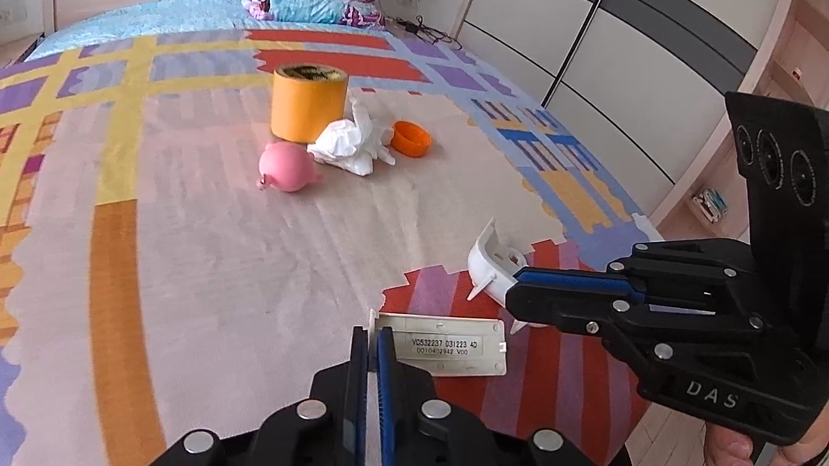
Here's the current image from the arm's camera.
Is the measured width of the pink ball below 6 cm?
Yes
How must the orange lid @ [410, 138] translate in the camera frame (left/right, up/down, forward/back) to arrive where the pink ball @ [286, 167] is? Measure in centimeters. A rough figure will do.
7 cm to the left, then 4 cm down, then 8 cm back
